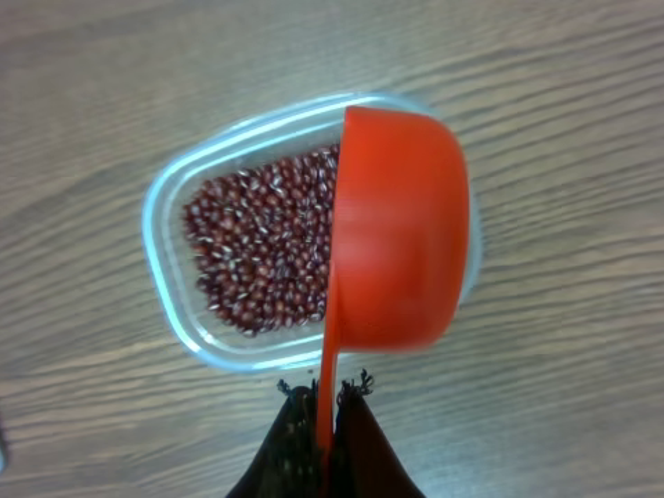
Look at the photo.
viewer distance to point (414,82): 27.6 cm
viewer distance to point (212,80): 28.7 cm
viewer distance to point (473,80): 27.3 cm
